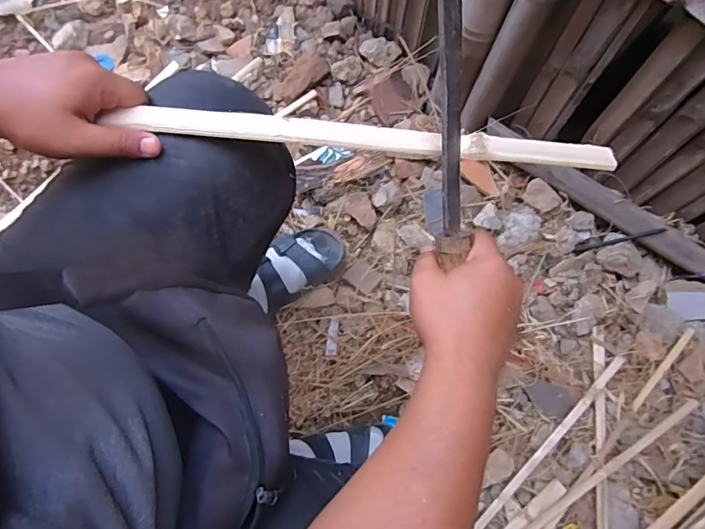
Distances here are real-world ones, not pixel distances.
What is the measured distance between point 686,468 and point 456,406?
624 millimetres

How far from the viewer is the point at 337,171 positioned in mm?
795

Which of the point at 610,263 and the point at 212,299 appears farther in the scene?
the point at 610,263

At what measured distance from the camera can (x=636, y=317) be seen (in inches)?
29.19

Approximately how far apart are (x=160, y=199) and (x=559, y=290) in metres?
0.638

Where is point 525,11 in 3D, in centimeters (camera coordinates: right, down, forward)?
(22.9, -33.5, 58.1)

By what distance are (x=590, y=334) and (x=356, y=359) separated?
1.283 feet

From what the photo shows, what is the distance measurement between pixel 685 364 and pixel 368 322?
525 millimetres

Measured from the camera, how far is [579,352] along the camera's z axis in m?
0.734

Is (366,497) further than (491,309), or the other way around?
(491,309)

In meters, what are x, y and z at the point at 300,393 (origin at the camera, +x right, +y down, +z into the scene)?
(-0.082, 0.201, 0.687)

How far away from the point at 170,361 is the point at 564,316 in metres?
0.611

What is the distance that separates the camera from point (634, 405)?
695mm

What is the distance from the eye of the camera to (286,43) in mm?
853

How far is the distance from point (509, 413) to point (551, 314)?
17.6 centimetres

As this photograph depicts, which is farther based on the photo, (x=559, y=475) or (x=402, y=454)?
(x=559, y=475)

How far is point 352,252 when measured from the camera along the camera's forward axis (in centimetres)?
79.6

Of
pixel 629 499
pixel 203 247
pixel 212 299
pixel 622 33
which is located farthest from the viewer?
pixel 629 499

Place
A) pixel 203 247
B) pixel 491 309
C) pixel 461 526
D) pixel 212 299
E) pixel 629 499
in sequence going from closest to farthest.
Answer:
pixel 461 526
pixel 491 309
pixel 212 299
pixel 203 247
pixel 629 499

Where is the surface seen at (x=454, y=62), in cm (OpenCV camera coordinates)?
(7.9, -15.6, 33.8)

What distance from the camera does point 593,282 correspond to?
75.0 centimetres

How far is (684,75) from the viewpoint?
56.6 cm

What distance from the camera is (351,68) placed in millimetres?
836
